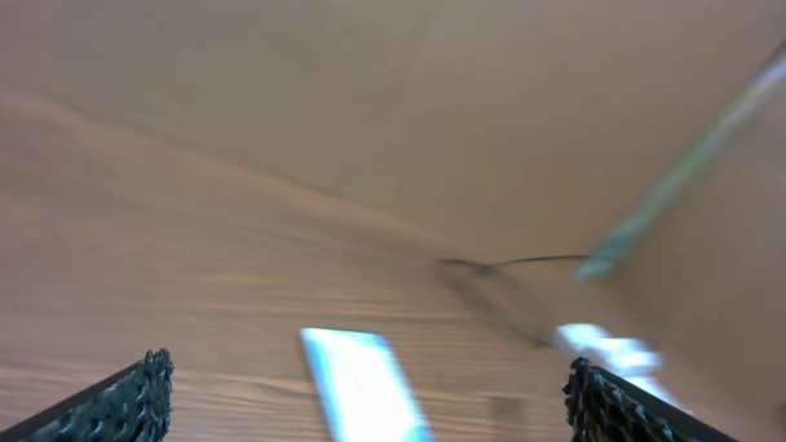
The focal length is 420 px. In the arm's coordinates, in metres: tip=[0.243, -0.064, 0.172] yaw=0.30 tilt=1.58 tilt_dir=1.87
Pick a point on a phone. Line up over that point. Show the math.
Phone: pixel (379, 427)
Spot straight below the gripper: below the image
Gap right in the image: about 0.111 m
Gap up in the image: about 0.162 m
Image right, in the arm's axes = (cos(yaw), sin(yaw)) = (cos(0.30), sin(0.30)) = (0.955, 0.296)
Image up, in the arm's axes = (-sin(yaw), cos(yaw)) = (-0.296, 0.955)
Move = gap right * image right + gap up * image up = 0.111 * (0.955, 0.296) + 0.162 * (-0.296, 0.955) = (0.058, 0.188) m
Target = tip + move = (0.243, -0.064) + (0.058, 0.188) = (0.301, 0.124) m
Length of the move = sqrt(0.058^2 + 0.188^2) = 0.197 m
Already lined up (within 0.02 m)? 0.197 >= 0.02, so no
